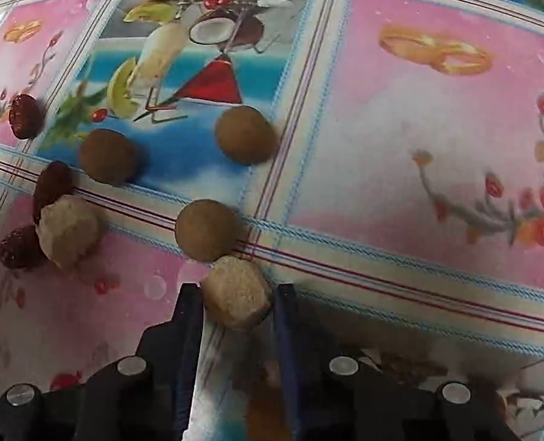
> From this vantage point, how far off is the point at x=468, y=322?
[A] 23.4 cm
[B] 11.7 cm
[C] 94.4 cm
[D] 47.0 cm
[B] 11.7 cm
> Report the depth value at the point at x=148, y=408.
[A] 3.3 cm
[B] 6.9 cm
[B] 6.9 cm
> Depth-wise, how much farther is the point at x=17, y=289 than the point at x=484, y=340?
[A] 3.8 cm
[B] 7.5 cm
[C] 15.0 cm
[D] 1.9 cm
[A] 3.8 cm
